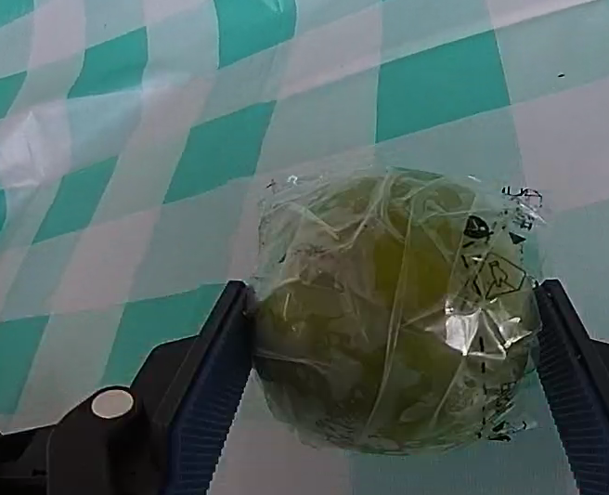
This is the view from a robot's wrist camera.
[request] At what distance from the camera does the point at (552, 234) appear in centimeters? No need to be exact.
[reply] approx. 16 cm
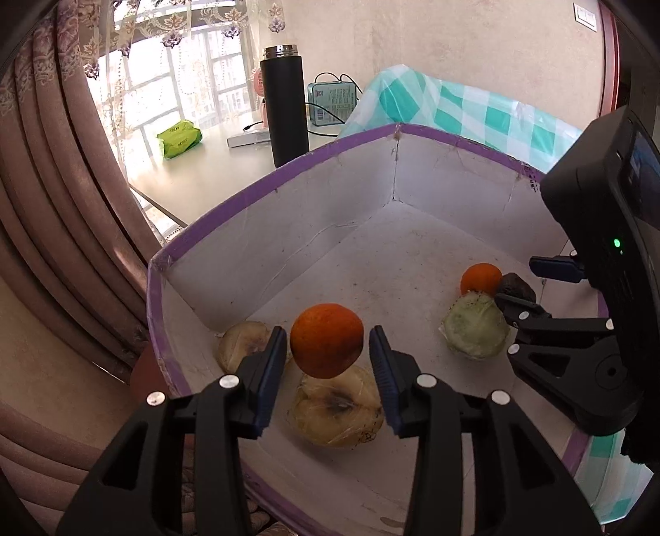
[request] At what distance from the camera does the point at (334, 104) appear in centimeters? No need to be exact.
[reply] approx. 58 cm
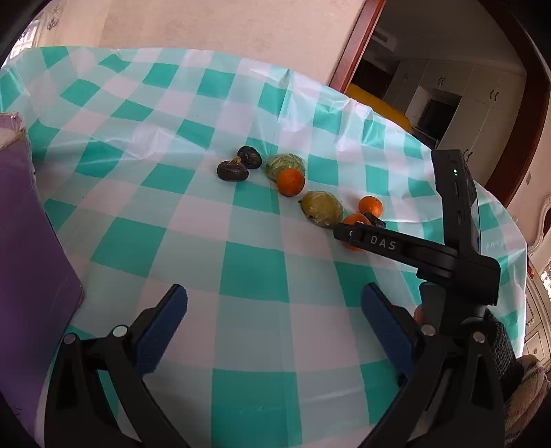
[request] At what distance from the camera does the point at (357, 74) appear in centimeters? No need to be exact.
[reply] approx. 325 cm
